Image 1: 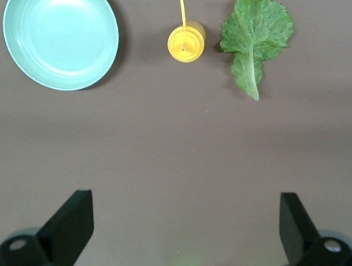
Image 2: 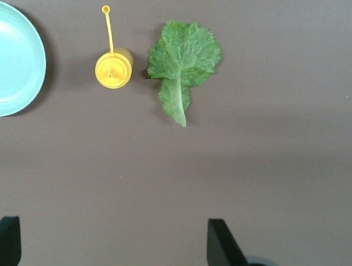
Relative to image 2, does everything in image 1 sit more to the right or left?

right

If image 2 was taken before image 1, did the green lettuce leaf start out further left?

yes

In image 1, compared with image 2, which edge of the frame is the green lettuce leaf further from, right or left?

left

